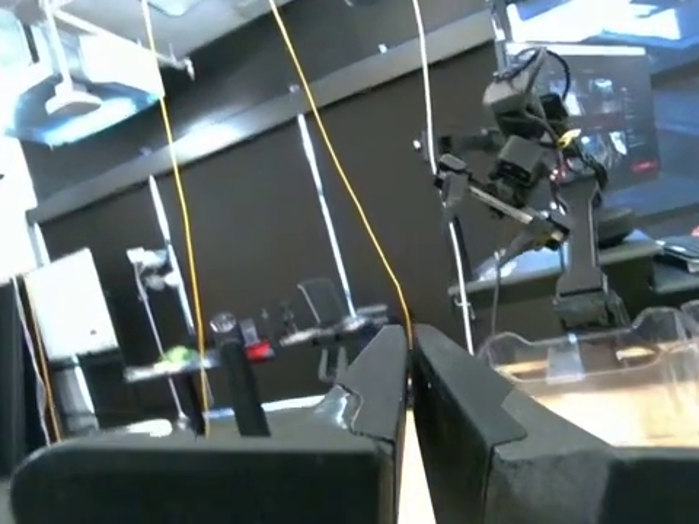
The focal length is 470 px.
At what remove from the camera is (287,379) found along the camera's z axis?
135.16 inches

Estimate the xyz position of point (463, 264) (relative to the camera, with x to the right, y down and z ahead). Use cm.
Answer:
(29.8, 0.6, 123.3)

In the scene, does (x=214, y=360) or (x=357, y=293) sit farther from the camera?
(x=357, y=293)

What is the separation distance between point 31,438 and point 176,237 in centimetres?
191.7

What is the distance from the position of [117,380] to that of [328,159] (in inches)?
93.80

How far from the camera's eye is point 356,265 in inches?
126.95

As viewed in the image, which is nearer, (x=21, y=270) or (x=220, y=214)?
(x=220, y=214)

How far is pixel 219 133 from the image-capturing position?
3.496 metres

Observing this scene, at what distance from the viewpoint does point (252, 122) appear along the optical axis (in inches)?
133.70

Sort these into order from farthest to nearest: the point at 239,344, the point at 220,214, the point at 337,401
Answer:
the point at 220,214 > the point at 239,344 > the point at 337,401

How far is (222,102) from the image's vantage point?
347.6 centimetres

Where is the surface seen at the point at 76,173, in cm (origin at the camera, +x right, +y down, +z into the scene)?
(-231.6, -74.7, 399.0)

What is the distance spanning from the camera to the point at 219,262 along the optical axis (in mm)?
3589

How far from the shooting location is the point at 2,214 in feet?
13.147

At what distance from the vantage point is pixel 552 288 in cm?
106.8

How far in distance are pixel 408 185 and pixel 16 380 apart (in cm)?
333.6

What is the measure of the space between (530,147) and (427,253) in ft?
8.200

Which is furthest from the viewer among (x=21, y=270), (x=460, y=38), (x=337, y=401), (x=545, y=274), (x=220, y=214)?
(x=21, y=270)

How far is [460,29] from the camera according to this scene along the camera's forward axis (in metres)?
2.846

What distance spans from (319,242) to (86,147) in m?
2.234

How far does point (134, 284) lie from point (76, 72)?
1.618 meters

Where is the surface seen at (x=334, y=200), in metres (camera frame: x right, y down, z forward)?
(-0.105, -0.422, 3.233)

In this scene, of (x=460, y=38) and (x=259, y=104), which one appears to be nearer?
(x=460, y=38)
